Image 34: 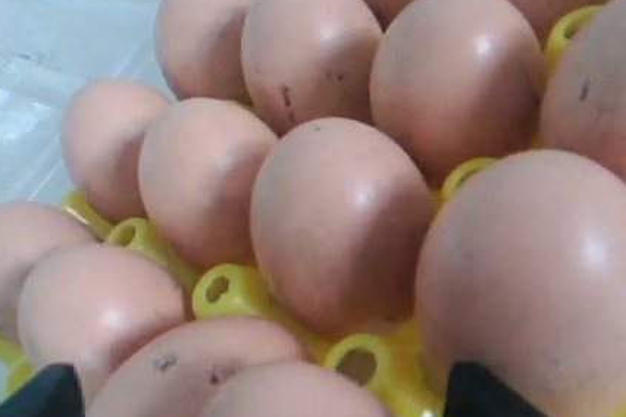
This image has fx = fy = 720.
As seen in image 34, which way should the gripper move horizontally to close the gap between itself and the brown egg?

left

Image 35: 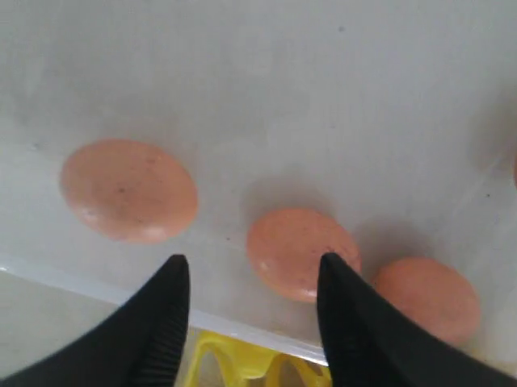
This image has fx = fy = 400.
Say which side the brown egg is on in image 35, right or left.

left

